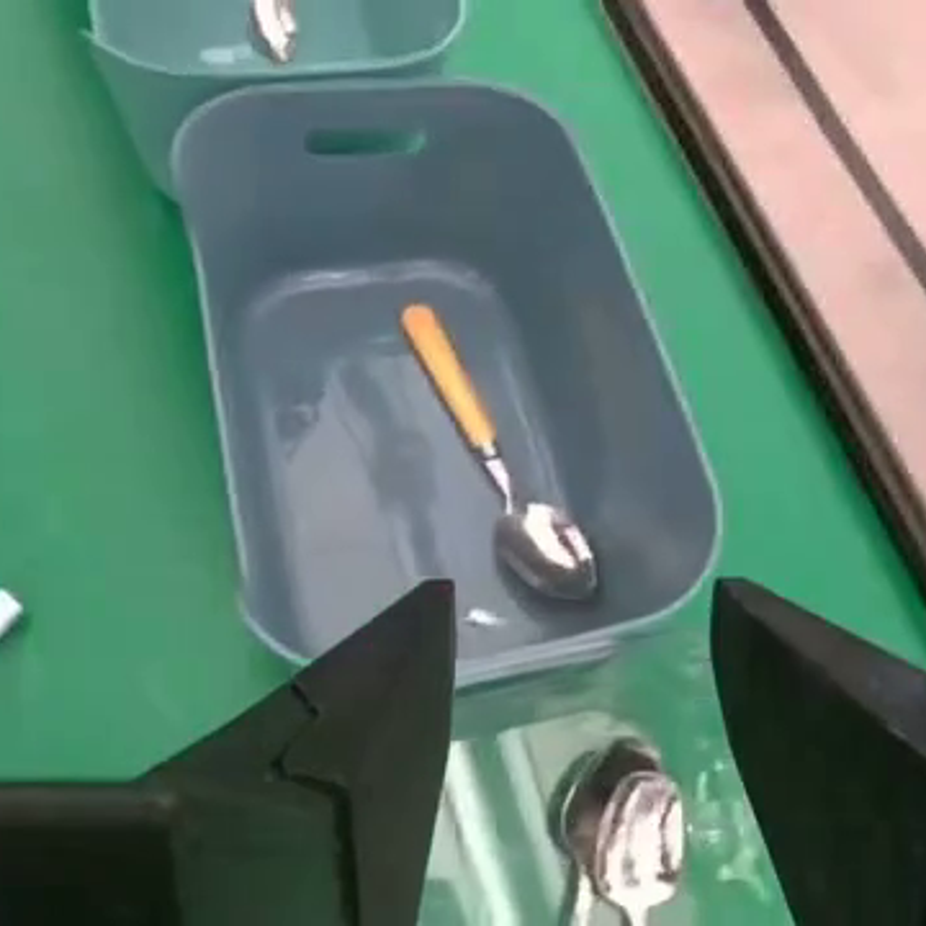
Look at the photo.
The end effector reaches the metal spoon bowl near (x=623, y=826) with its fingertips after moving 4 centimetres right, 21 centimetres down and 18 centimetres forward.
